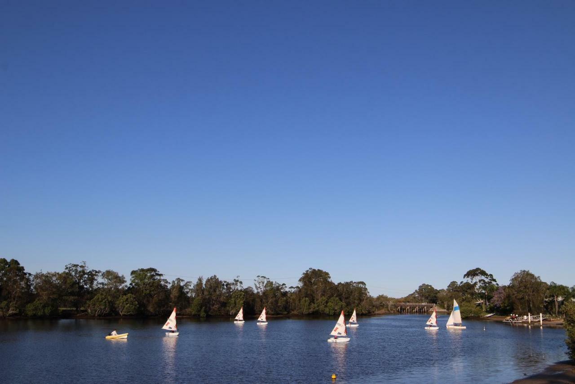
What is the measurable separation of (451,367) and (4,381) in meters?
45.0

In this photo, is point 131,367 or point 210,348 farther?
point 210,348

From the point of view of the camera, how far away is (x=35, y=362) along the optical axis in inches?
1992

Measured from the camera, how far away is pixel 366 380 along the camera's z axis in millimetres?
43094

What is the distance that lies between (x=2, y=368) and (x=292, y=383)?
1188 inches

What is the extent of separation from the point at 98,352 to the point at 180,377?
2184cm

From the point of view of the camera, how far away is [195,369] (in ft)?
158

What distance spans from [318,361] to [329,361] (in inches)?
58.3

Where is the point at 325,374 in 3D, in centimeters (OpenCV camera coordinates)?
(389, 1841, 4616)

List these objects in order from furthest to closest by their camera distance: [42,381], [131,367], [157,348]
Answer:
[157,348] → [131,367] → [42,381]

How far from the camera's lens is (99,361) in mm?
52625

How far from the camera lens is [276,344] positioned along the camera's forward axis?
2908 inches

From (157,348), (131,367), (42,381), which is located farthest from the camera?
(157,348)

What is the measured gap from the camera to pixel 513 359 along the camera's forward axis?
5681 centimetres

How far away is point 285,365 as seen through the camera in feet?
170

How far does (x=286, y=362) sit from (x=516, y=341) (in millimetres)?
45991

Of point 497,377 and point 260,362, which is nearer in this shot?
point 497,377

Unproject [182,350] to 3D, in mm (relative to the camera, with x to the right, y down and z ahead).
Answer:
(-14734, 22180, 63812)

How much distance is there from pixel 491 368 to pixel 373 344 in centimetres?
2779

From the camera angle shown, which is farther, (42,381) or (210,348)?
(210,348)

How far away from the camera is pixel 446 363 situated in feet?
180

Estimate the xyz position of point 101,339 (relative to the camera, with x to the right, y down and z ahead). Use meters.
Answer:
(-31.02, 24.47, 76.00)

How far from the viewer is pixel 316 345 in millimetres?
72125
